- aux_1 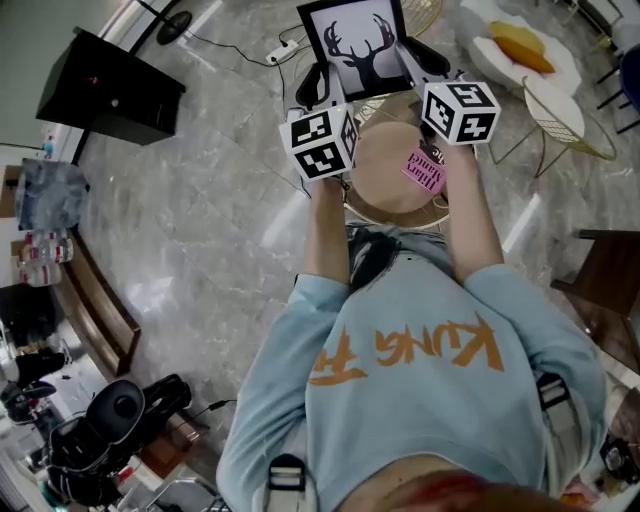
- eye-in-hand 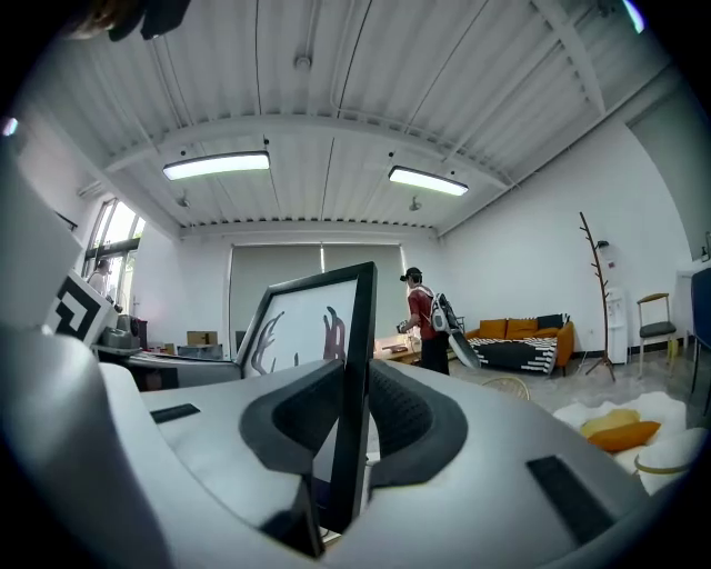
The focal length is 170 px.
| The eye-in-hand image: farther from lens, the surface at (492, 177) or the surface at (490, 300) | the surface at (490, 300) |
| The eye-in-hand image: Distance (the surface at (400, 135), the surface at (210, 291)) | 3.62 meters |
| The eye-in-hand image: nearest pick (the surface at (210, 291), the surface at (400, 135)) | the surface at (400, 135) |
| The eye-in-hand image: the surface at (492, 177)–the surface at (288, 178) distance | 2.79 meters |
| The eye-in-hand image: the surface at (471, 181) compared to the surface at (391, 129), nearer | the surface at (391, 129) |
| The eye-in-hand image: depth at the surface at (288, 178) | 1.91 meters |
